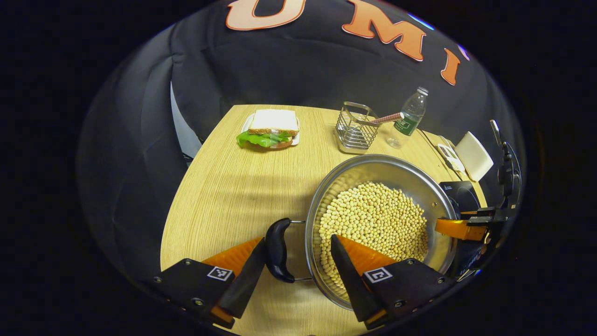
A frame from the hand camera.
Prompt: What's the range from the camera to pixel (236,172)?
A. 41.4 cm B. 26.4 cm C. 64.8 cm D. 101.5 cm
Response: B. 26.4 cm

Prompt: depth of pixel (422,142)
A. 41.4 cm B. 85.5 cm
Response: A. 41.4 cm

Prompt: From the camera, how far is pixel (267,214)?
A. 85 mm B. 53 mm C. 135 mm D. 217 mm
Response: D. 217 mm

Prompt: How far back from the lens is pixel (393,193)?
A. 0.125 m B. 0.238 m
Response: B. 0.238 m

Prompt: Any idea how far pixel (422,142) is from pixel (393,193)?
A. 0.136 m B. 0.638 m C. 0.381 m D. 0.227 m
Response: C. 0.381 m

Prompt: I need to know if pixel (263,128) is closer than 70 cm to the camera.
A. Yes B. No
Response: A. Yes

